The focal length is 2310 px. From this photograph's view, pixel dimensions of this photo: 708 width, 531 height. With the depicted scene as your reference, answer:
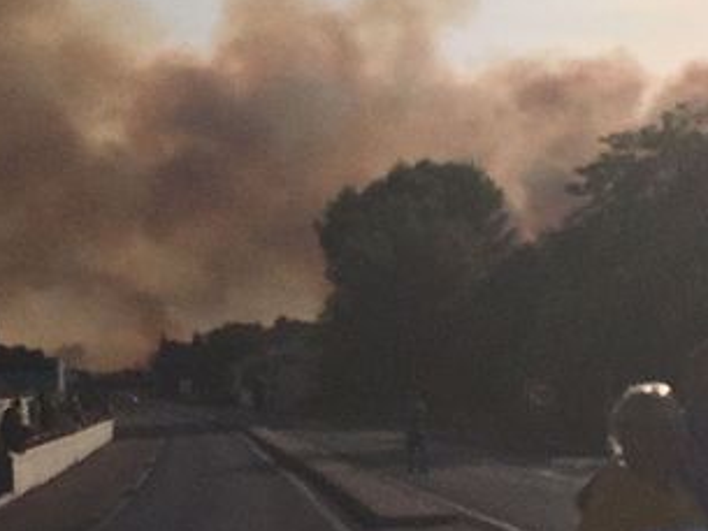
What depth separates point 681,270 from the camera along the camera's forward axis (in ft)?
254

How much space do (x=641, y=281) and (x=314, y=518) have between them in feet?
132

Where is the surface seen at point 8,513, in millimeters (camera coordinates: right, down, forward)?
(-6613, 4749, 44109)

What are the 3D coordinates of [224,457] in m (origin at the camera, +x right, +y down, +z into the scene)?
(-4.19, 6.22, 74.47)

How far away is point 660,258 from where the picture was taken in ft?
256

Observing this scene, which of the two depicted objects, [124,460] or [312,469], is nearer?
[312,469]

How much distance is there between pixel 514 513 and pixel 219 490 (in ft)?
52.1

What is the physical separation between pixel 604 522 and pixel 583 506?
18 centimetres

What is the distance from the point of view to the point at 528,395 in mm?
77138

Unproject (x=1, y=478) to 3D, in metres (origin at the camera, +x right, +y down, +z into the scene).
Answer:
(-7.82, 4.73, 51.14)

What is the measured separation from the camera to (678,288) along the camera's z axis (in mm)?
76326

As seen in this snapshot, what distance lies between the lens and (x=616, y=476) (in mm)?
6996

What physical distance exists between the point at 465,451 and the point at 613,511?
67.7 metres

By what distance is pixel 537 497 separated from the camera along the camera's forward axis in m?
42.4

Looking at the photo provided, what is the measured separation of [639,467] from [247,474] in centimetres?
5382

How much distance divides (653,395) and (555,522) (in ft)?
89.2

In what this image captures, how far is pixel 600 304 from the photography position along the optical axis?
79.4 metres

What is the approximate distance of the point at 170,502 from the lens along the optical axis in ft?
154

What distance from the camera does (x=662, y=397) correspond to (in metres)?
7.08
